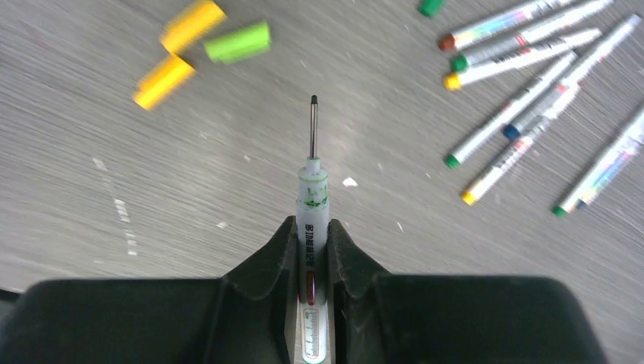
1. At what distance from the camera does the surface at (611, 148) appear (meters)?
0.294 meters
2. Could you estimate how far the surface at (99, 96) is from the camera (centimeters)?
21.2 centimeters
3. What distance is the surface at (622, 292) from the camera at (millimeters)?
381 millimeters
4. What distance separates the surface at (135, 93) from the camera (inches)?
8.5 inches
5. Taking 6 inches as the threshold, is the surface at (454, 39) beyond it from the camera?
yep
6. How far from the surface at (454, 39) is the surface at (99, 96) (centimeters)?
24.4 centimeters
